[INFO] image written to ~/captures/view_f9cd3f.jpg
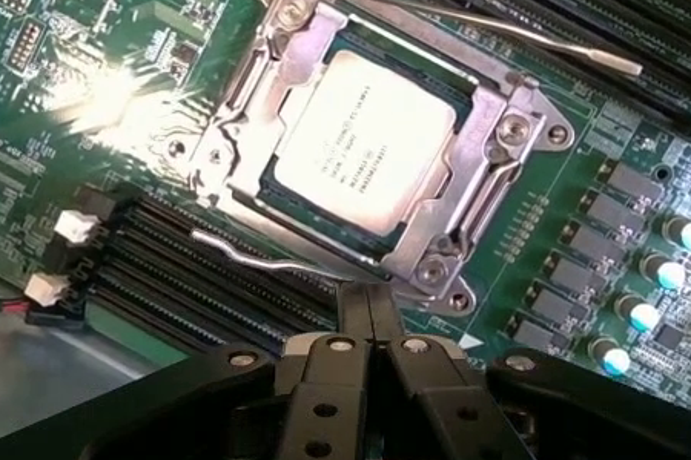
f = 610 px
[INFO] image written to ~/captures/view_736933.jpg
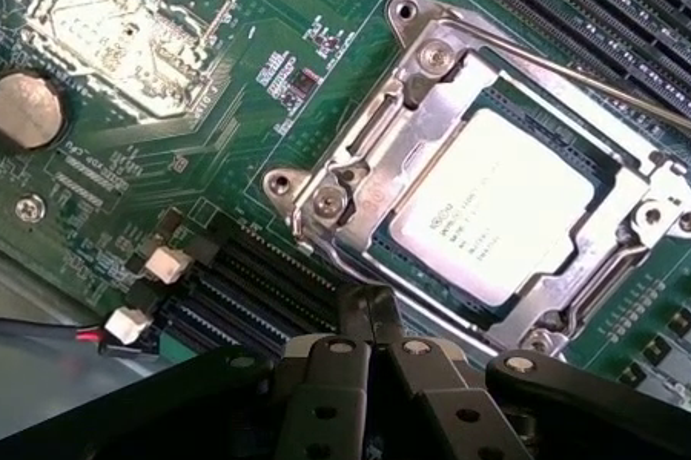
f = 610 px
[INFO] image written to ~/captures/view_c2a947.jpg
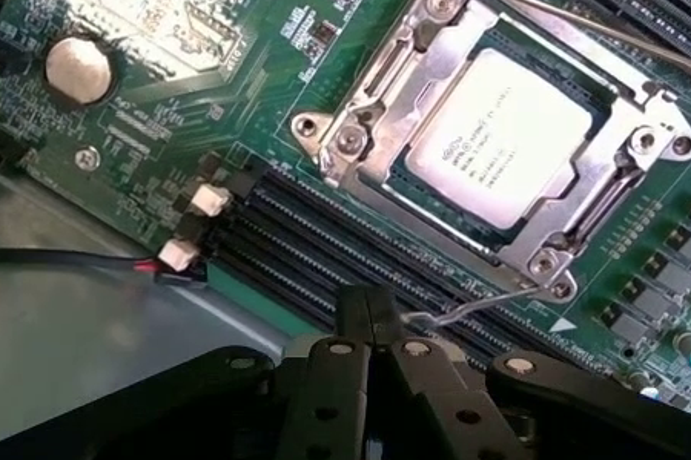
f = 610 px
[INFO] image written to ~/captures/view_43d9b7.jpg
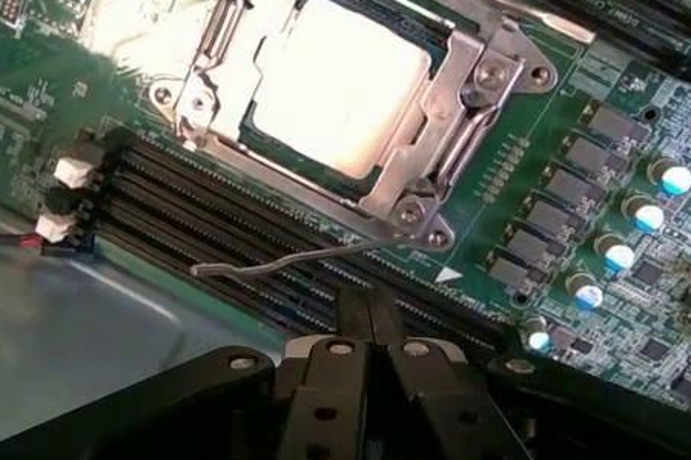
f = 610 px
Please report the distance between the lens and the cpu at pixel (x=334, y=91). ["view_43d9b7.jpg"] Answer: around 0.168 m
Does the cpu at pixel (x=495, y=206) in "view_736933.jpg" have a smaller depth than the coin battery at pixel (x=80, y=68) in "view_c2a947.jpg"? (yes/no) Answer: yes
